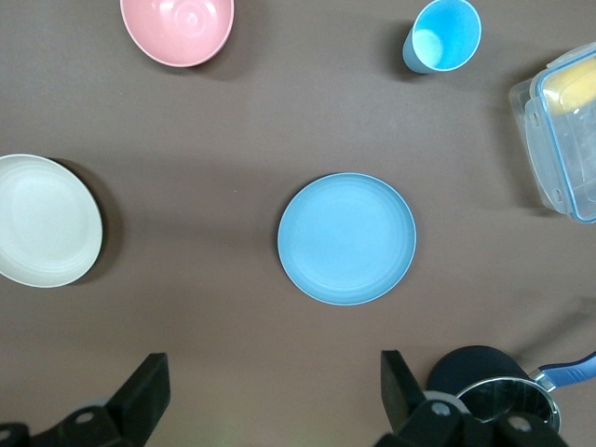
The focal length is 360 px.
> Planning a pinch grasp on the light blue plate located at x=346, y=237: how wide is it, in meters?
0.204 m
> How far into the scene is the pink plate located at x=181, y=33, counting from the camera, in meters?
0.474 m
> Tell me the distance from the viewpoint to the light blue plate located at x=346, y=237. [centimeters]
54.2 cm
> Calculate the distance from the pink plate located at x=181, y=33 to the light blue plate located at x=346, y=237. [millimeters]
362 mm
